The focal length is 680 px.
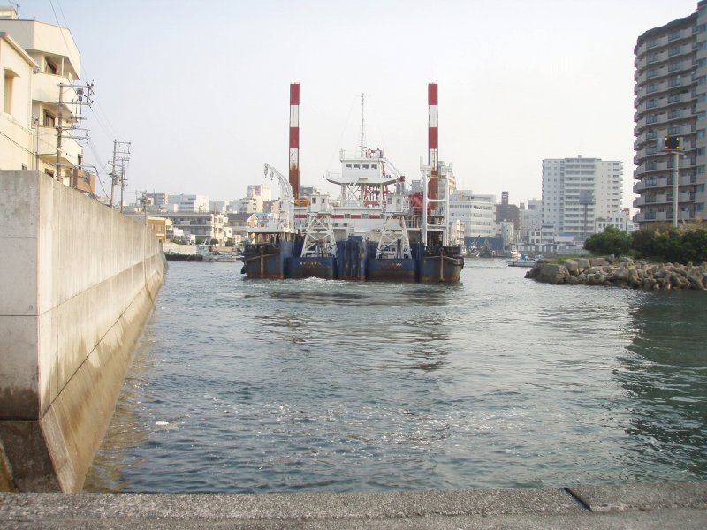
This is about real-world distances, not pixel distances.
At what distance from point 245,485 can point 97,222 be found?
179 inches

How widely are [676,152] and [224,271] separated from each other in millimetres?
38209

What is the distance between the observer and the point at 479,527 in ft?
11.2

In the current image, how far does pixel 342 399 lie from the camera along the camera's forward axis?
941cm

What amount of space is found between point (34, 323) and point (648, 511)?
4123 mm

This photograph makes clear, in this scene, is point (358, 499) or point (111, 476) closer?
point (358, 499)

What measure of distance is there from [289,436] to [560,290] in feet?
111

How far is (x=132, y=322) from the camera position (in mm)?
14000

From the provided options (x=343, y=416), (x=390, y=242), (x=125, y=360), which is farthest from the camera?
(x=390, y=242)

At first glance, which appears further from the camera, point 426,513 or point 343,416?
point 343,416

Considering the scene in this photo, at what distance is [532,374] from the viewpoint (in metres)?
11.7

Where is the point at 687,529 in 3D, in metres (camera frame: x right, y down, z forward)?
(1.67, 1.32, 3.40)

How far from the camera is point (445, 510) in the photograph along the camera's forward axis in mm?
3668

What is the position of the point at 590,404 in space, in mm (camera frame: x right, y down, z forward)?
(3286, 1928, 9445)

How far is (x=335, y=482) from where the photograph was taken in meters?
6.16

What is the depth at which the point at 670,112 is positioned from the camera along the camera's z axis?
58.8 metres

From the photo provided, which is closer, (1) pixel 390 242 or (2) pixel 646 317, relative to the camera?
(2) pixel 646 317

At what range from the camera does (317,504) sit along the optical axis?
3701 mm

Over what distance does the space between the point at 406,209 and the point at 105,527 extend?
1761 inches

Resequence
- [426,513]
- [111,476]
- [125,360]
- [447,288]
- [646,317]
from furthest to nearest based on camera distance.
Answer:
[447,288] > [646,317] > [125,360] > [111,476] > [426,513]

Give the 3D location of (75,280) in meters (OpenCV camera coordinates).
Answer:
(-2.75, 0.15, 6.75)

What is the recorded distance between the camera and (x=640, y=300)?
30.7m

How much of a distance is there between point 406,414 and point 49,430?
4799 millimetres
